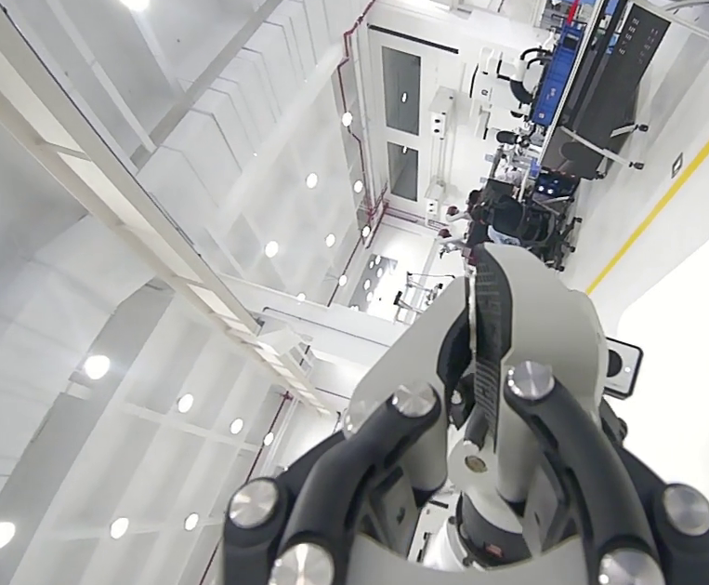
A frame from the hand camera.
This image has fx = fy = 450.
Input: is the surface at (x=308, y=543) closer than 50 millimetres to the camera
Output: No.
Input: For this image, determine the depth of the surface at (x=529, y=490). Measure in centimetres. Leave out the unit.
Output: 10.4
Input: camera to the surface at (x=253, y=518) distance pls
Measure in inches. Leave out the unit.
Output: 3.5
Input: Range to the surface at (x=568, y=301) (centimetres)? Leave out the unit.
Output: 11.6
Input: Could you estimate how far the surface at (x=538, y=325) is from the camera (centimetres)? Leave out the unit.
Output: 11.0
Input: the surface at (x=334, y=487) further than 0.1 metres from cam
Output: No.
